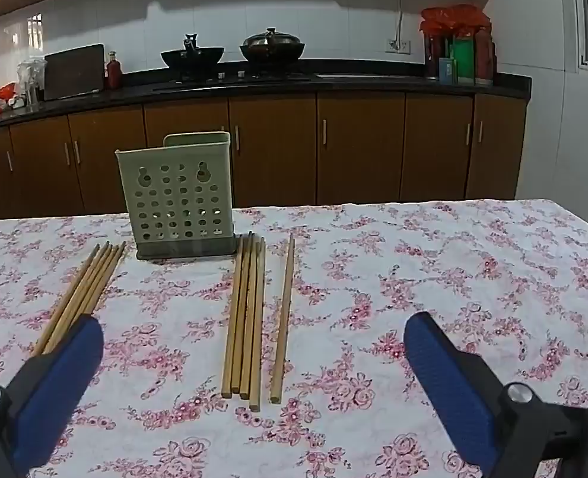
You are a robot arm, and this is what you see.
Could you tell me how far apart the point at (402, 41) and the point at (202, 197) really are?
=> 2.03m.
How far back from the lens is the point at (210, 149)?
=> 0.39m.
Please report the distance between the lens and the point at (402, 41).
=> 1.91m.
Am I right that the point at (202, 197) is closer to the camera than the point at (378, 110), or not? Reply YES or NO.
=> YES.
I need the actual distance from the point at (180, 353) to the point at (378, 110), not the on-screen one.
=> 1.49m.
